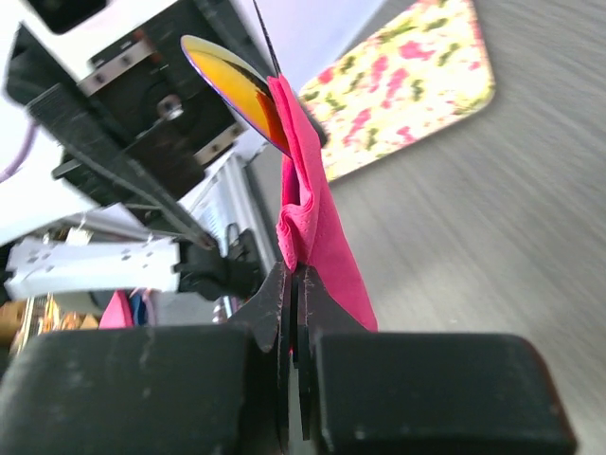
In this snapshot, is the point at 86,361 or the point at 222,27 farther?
the point at 222,27

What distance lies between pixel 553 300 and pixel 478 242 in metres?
0.086

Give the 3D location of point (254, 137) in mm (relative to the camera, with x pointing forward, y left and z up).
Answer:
(767, 104, 184)

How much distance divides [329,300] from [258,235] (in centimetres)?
56.2

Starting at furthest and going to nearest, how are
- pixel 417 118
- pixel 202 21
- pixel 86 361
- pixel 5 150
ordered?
pixel 5 150 → pixel 417 118 → pixel 202 21 → pixel 86 361

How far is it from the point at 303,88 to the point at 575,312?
1.745ft

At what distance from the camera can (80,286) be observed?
473 mm

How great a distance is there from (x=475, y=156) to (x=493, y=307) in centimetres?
16.5

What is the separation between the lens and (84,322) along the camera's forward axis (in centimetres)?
242.6

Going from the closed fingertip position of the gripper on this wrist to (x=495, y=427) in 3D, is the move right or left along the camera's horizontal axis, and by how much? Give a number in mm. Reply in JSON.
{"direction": "right", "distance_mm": 18}

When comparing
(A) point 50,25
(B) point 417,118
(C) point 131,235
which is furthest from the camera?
(C) point 131,235

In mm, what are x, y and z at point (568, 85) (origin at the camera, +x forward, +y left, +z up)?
(359, -259, 138)

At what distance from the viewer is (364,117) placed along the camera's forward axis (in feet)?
1.777

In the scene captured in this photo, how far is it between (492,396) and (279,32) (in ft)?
2.321

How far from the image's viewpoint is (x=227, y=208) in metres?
0.756

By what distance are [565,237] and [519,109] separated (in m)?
0.146

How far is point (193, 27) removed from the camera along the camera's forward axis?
0.235 meters

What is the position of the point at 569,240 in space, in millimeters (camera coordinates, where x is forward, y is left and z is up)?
(324, -234, -12)

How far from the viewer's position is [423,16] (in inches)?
20.10

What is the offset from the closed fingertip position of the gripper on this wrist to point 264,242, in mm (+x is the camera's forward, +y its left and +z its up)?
(494, 66, -8)

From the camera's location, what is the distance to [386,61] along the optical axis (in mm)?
538

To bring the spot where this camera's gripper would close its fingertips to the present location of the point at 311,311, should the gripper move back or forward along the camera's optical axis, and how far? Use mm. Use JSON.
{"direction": "back", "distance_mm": 57}

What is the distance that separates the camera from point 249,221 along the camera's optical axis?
2.248 feet

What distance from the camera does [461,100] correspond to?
1.421 ft

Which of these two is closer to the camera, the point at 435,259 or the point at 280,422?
the point at 280,422

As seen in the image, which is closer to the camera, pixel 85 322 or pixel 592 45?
pixel 592 45

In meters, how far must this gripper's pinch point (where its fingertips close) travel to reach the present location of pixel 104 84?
0.176
